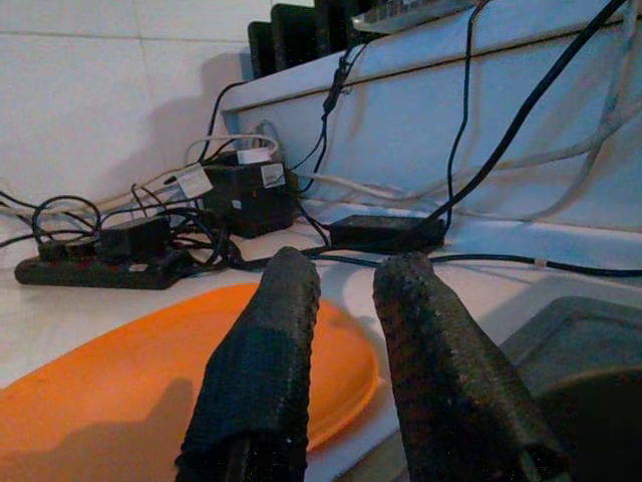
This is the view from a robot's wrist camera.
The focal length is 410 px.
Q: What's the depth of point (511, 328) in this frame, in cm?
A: 27.9 cm from the camera.
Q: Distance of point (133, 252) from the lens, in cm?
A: It's about 45.1 cm away.
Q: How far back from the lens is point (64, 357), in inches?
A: Estimated at 11.3 in.
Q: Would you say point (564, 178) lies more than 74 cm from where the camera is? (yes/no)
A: no
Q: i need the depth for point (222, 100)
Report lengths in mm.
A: I'd say 724 mm.
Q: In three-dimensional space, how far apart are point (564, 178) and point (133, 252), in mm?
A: I'd say 443 mm.
